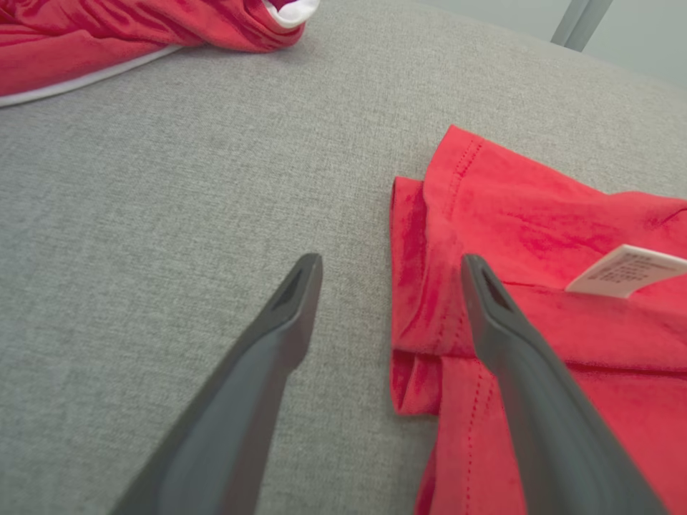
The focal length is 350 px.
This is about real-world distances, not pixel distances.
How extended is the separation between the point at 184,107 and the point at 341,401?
0.159m

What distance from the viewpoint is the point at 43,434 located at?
0.361 feet

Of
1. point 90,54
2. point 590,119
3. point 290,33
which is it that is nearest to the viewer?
point 90,54

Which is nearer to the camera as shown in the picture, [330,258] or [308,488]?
[308,488]

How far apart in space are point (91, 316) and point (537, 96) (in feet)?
0.944

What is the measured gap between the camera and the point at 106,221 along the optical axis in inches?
5.59

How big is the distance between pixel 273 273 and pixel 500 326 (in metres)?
0.088

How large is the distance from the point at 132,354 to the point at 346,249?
0.082 meters

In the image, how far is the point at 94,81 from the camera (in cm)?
18.4

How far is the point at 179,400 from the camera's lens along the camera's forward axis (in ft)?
0.386

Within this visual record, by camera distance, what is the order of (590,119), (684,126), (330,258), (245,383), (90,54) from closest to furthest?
(245,383) < (330,258) < (90,54) < (590,119) < (684,126)

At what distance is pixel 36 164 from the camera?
0.152 m

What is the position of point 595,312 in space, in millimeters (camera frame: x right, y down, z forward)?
(94, 21, 121)

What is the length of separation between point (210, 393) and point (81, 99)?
0.184 meters

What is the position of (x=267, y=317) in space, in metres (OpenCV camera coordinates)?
(-0.017, 0.014, 0.083)

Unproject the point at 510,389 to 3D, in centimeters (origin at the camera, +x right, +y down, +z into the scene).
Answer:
(3.5, 2.8, 7.0)

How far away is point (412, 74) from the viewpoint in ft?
0.746

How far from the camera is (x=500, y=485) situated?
10.0 cm

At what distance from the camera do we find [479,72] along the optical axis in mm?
244

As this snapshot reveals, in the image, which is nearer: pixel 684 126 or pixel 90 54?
pixel 90 54

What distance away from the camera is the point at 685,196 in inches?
7.55

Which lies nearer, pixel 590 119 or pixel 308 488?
pixel 308 488

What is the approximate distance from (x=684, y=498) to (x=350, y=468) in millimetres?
114
